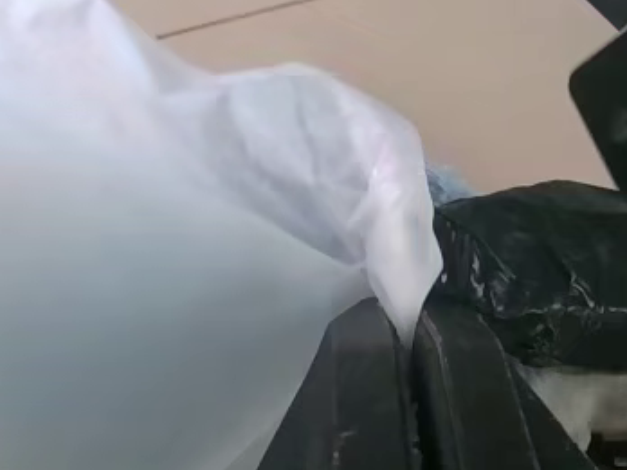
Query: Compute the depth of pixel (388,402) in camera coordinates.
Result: 6.7 centimeters
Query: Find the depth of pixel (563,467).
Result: 6.1 centimeters
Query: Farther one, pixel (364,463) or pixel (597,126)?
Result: pixel (597,126)
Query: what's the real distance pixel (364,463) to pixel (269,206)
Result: 6.1 centimeters
